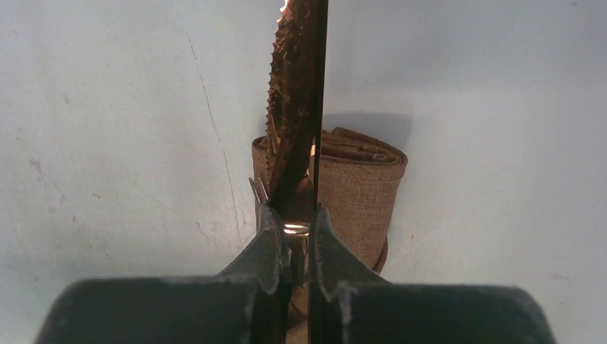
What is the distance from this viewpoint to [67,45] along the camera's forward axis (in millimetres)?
223

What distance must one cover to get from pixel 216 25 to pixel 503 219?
8.52 inches

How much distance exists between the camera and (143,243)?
0.891ft

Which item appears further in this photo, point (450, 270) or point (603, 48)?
point (450, 270)

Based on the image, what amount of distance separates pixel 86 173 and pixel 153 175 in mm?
59

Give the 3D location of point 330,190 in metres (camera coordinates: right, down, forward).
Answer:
(0.015, 0.011, 0.191)

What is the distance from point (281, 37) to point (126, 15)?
15.4cm

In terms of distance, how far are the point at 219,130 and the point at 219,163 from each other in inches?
0.94

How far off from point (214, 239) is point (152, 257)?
0.06 metres

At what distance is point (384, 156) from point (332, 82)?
0.06 meters

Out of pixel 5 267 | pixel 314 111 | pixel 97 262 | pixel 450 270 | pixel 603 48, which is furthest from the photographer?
pixel 5 267

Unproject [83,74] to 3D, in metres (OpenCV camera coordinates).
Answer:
(-0.155, -0.068, 0.229)

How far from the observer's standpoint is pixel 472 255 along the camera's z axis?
0.22 m

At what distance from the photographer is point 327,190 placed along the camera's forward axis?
19.1 centimetres

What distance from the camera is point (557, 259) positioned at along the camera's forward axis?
0.684 feet

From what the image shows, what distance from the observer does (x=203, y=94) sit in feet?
0.71

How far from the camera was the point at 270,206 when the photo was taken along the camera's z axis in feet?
0.43

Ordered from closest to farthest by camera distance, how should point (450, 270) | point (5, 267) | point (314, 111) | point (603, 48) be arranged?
point (314, 111), point (603, 48), point (450, 270), point (5, 267)

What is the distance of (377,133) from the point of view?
0.20m

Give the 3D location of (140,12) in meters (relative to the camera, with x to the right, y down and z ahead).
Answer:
(-0.103, -0.101, 0.206)

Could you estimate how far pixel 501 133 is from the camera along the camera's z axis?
19.0 cm

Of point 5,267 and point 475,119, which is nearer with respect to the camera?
point 475,119

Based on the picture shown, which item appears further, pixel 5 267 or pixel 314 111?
pixel 5 267
